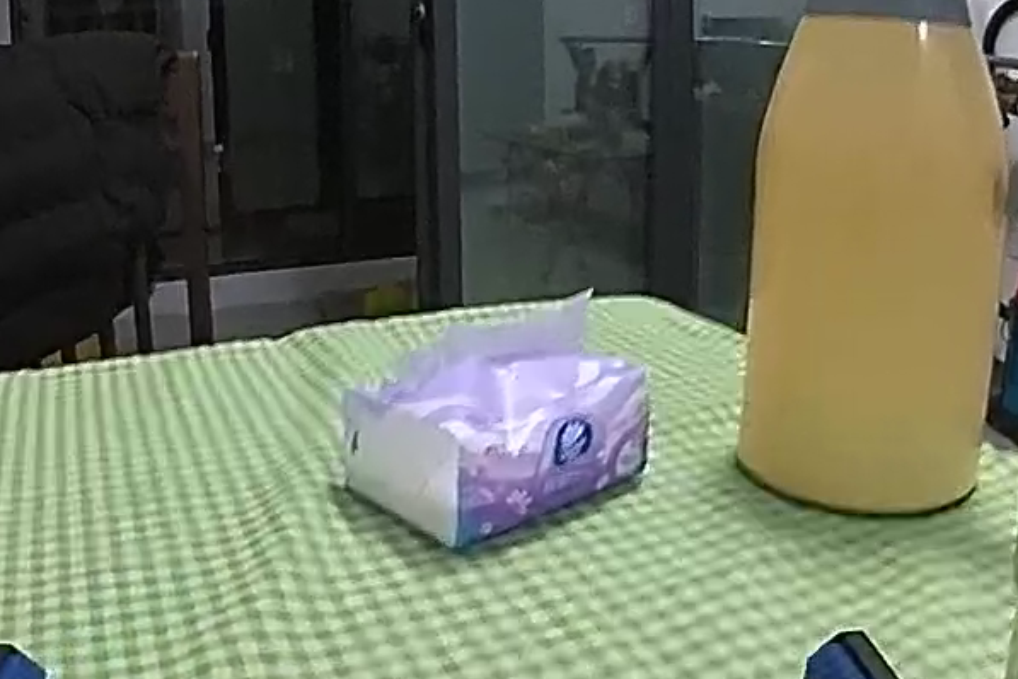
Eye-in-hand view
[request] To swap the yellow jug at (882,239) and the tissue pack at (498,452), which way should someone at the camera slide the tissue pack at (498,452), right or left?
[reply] Right.
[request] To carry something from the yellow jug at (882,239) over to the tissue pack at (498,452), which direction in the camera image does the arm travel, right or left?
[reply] Left.
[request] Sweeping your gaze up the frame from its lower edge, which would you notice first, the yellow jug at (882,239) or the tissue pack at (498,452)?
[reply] The tissue pack.
